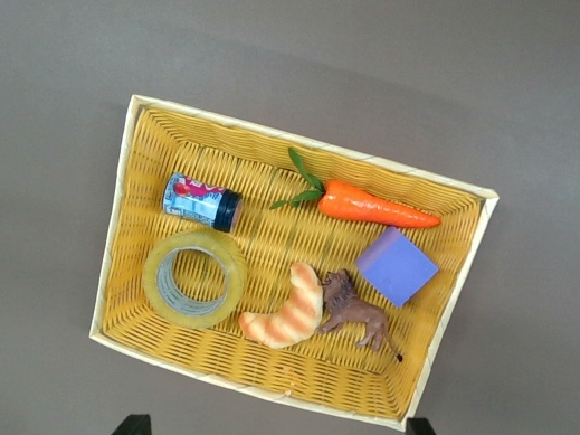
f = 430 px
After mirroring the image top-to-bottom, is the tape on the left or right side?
Left.
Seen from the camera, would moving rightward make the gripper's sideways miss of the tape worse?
Yes.
